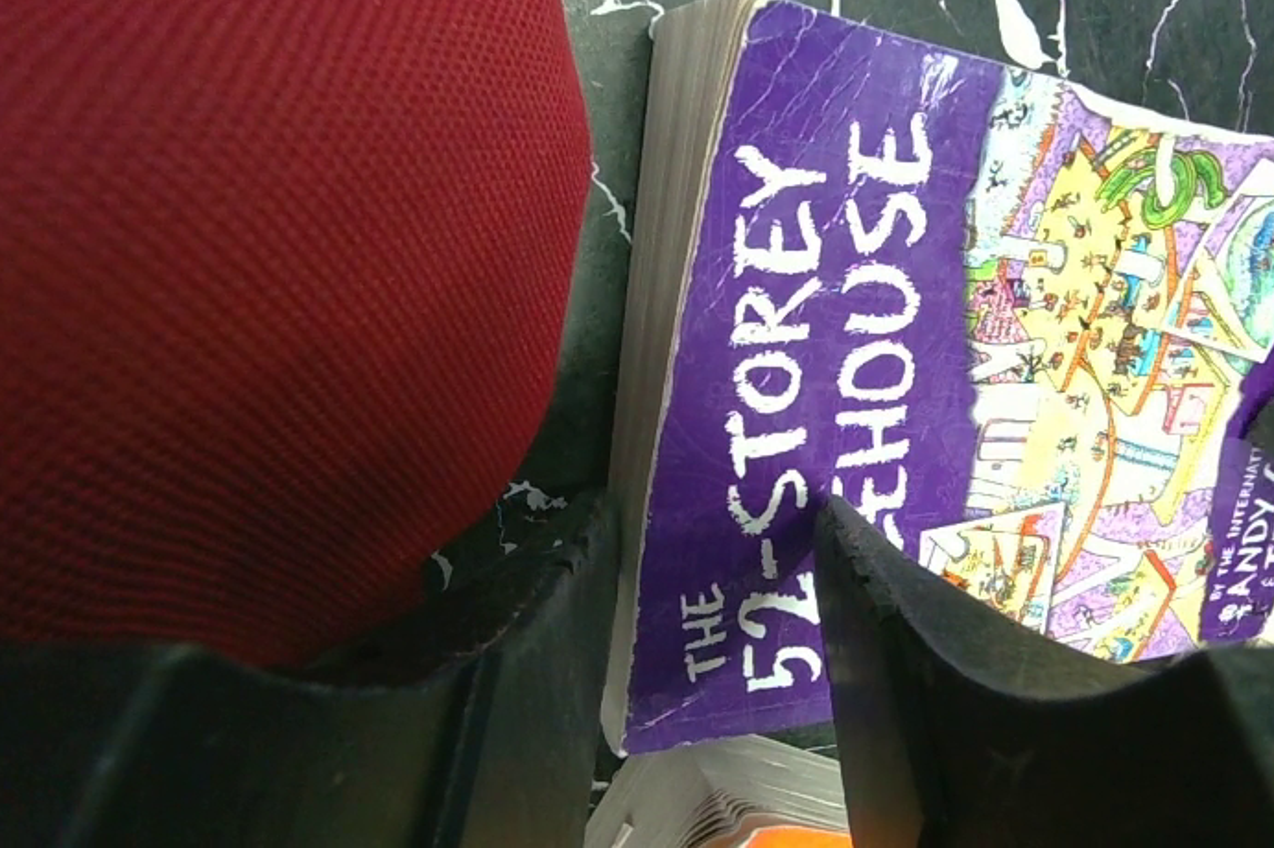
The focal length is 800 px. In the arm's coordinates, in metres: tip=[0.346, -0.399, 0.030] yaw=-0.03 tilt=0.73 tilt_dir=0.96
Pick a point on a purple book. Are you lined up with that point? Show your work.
Purple book: at (1020, 275)
Where the gripper would land if it went straight down: (714, 507)
Gap right in the image: about 0.056 m
Gap up in the image: about 0.043 m
Image right, in the arm's axes = (cos(yaw), sin(yaw)) = (cos(-0.03), sin(-0.03)) = (1.000, -0.030)
Image up, in the arm's axes = (-sin(yaw), cos(yaw)) = (0.030, 1.000)
Move = gap right * image right + gap up * image up = 0.056 * (1.000, -0.030) + 0.043 * (0.030, 1.000) = (0.057, 0.041) m
New position = tip + move = (0.346, -0.399) + (0.057, 0.041) = (0.403, -0.358) m
Distance to move = sqrt(0.057^2 + 0.041^2) = 0.070 m
Lined up (within 0.02 m)? 0.070 >= 0.02, so no
